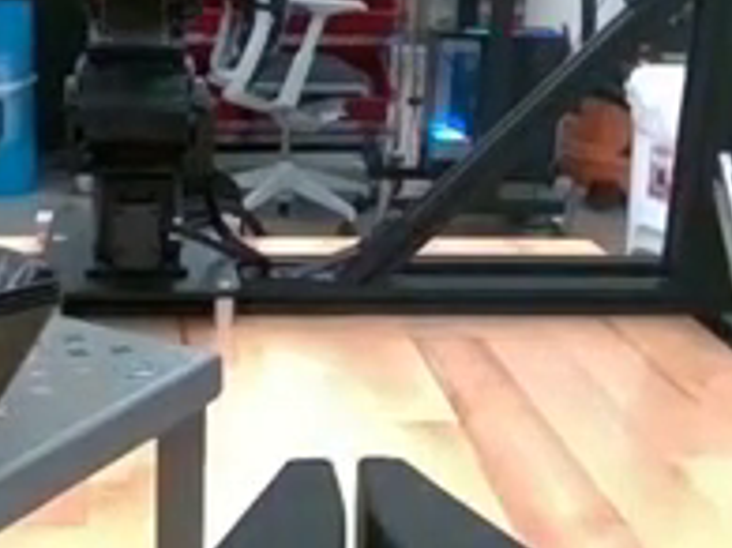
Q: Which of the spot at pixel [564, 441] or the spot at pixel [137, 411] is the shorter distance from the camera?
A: the spot at pixel [137, 411]
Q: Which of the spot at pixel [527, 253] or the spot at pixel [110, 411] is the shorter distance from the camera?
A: the spot at pixel [110, 411]
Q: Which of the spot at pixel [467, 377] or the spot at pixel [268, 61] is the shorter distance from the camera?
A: the spot at pixel [467, 377]
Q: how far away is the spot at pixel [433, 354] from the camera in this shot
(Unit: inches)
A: 28.2 inches
